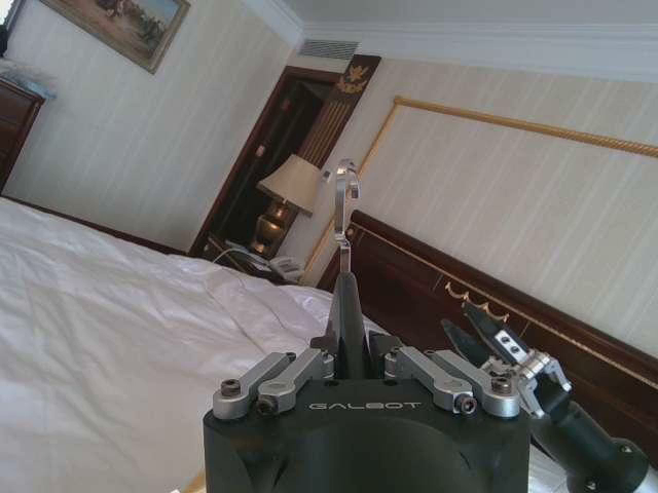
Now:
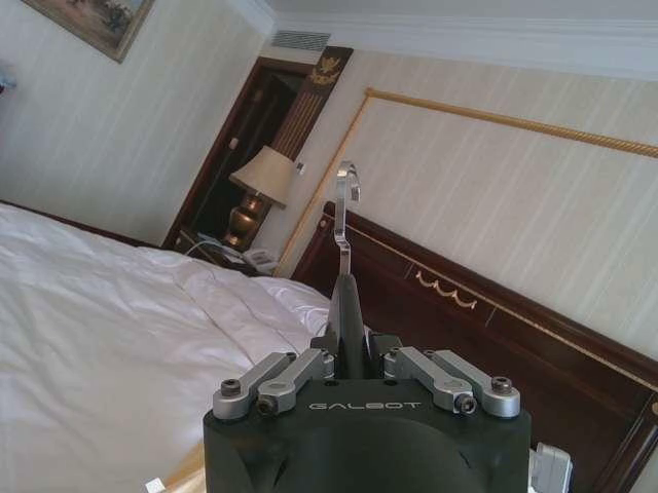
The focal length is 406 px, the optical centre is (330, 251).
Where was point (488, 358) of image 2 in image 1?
hidden
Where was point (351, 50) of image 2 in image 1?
[379, 59]
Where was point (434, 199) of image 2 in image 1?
[464, 209]
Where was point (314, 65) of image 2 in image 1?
[341, 73]
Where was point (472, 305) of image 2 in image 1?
[504, 318]
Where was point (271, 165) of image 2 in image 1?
[298, 173]
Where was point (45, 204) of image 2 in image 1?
[79, 211]
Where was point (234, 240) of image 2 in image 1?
[261, 248]
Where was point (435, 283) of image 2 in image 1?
[465, 295]
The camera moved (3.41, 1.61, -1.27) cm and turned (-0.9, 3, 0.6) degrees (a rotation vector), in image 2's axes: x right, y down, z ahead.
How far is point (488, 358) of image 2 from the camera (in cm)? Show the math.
In image 1: hidden, so can't triangulate
Depth by eye ≈ 180.4 cm
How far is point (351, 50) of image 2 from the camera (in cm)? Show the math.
In image 1: (379, 59)
Lens distortion: small
Corrected for the turn = (379, 59) rotated by (0.9, -3, -0.6) degrees = (356, 52)
Shift in x = 356 - 351 = 5 px, too small to triangulate
Depth by eye ≈ 298.3 cm
